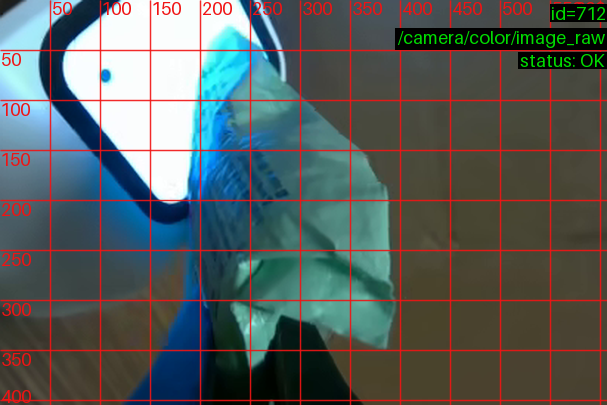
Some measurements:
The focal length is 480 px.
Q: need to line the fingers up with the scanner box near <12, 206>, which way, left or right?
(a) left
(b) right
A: (a) left
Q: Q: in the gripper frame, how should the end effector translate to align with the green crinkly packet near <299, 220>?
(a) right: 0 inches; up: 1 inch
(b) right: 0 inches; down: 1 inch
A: (a) right: 0 inches; up: 1 inch
